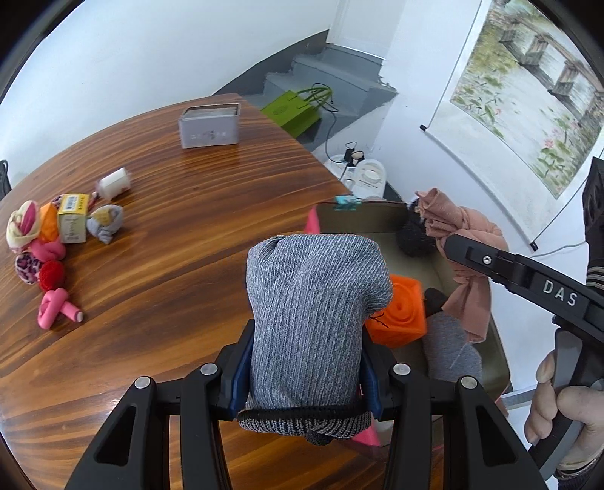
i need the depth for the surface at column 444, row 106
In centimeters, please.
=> 76.1 cm
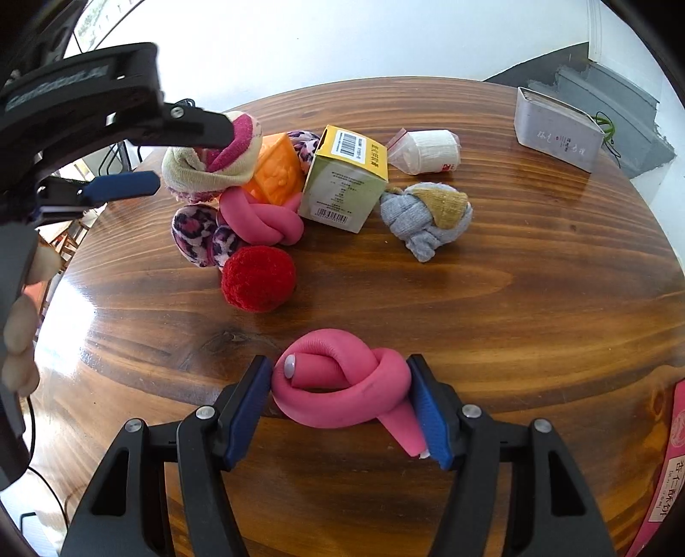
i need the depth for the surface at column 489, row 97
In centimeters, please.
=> 30.2 cm
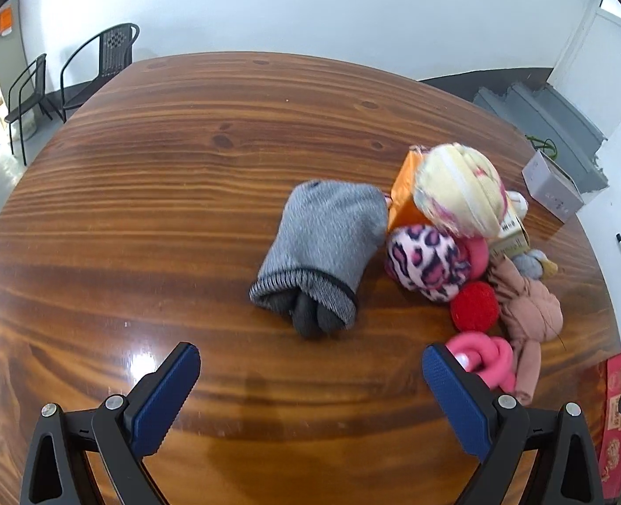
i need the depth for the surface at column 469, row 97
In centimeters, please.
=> 141.5 cm
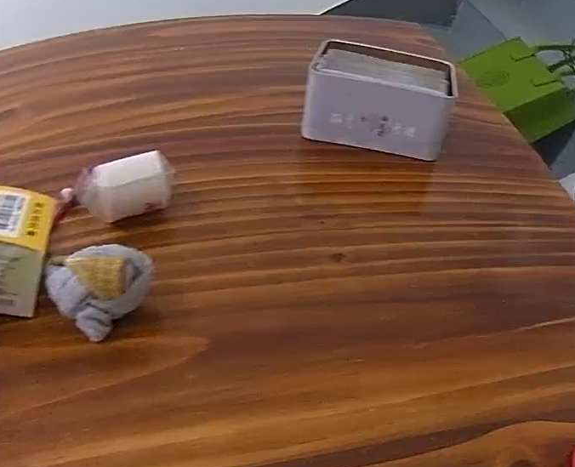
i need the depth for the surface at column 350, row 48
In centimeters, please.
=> 41.9 cm
